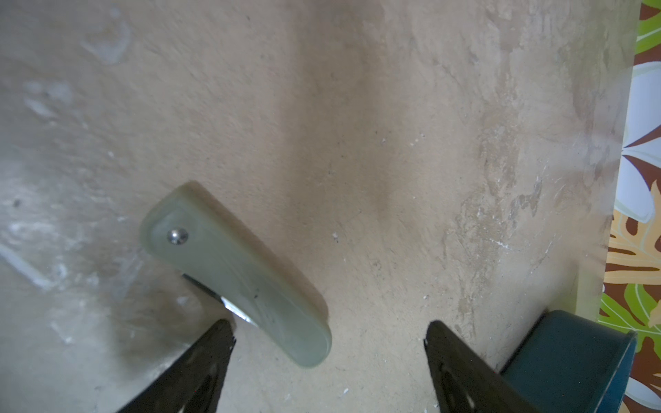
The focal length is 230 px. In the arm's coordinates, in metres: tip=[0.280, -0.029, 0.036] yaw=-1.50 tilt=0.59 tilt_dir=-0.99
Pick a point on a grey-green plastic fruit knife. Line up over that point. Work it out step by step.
Grey-green plastic fruit knife: pixel (187, 234)
Spot straight below the gripper: (311, 311)
Offset right in the image ≈ -0.046 m
Offset up in the image ≈ 0.043 m
Image right, in the arm's axes = (cos(yaw), sin(yaw)) = (cos(-1.50), sin(-1.50)) = (0.071, -0.997)
Image up, in the arm's axes = (-sin(yaw), cos(yaw)) = (0.997, 0.071)
Move = offset right × image right + offset up × image up = -0.046 × (0.071, -0.997) + 0.043 × (0.997, 0.071) = (0.040, 0.049) m
Target = tip + move = (0.280, -0.029) + (0.040, 0.049) = (0.320, 0.020) m
Distance to move = √(0.040² + 0.049²) = 0.063 m
Lined up before the move (within 0.02 m)? 0.063 ≥ 0.02, so no
